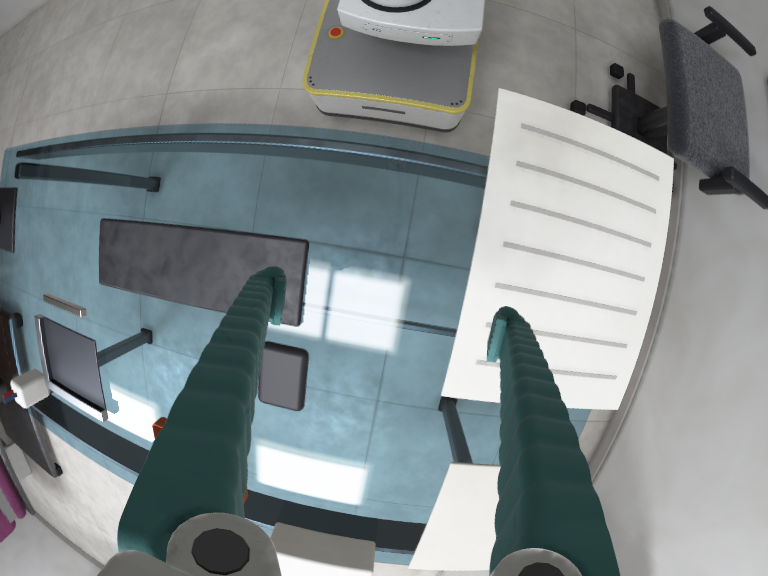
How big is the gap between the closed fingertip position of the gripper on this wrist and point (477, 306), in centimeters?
21.1

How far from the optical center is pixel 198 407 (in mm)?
78

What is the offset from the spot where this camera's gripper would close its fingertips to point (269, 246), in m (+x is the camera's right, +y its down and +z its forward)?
(-0.169, -0.081, 0.154)

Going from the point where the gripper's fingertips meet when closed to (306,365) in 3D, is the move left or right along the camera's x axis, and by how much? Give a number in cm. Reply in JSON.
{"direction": "left", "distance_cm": 12.0}

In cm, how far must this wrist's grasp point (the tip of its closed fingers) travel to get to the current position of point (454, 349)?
21.6

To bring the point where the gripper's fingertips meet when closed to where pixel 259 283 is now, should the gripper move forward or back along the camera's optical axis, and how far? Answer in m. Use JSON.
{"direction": "back", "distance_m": 0.057}

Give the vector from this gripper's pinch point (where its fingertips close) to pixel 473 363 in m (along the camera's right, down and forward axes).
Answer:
(0.131, 0.093, 0.181)

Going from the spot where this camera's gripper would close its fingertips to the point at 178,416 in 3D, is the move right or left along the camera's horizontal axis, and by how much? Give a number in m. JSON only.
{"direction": "left", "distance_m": 0.059}

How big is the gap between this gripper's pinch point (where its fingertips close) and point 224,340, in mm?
188

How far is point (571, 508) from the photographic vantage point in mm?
59

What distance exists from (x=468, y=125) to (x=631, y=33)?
1.130m

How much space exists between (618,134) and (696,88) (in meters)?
0.662

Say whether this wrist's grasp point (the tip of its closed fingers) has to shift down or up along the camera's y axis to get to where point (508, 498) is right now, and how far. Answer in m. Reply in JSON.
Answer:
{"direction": "down", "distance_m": 0.042}

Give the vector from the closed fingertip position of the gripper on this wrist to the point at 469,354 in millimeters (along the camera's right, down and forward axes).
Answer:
(124, 78, 179)

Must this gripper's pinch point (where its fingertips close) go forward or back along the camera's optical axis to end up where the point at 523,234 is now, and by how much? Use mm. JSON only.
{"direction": "forward", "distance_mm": 145}

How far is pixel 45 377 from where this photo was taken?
1.695 ft

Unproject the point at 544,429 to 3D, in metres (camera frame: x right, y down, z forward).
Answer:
(0.054, 0.048, 0.097)

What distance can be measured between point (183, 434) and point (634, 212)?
61.0 cm

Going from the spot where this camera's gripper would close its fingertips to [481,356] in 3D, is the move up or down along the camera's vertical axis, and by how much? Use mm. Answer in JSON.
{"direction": "down", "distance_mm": 82}

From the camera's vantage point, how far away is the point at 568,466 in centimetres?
7.6
